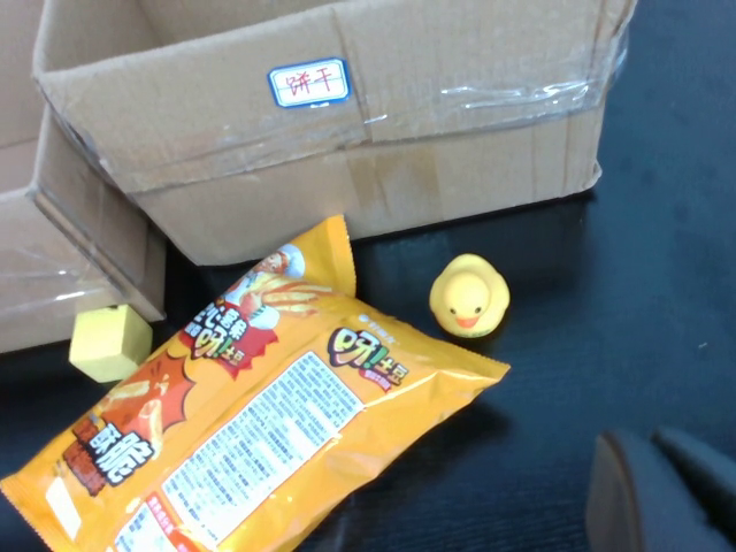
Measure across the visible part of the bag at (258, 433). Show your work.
Physical size ≈ 13.4 cm
Endpoints: (176, 333), (326, 516)
Size in the image = √((326 - 176)² + (516 - 333)²) = 237 px
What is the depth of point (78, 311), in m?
0.452
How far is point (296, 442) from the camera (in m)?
0.346
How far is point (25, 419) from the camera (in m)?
0.461
